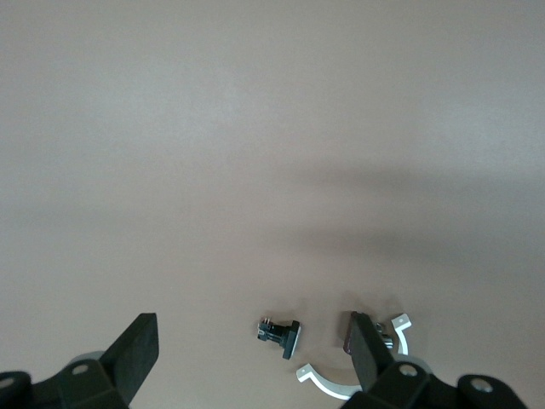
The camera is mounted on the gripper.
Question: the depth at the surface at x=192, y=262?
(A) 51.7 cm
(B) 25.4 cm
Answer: (A)

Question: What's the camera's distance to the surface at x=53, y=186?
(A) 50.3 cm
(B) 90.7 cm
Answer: (A)

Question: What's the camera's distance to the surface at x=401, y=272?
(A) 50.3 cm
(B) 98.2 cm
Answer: (A)

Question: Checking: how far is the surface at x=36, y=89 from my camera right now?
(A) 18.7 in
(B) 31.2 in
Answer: (A)

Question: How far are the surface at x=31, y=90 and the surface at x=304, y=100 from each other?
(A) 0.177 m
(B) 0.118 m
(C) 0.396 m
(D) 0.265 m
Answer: (C)

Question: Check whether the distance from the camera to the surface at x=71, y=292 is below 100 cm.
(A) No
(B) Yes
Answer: (B)

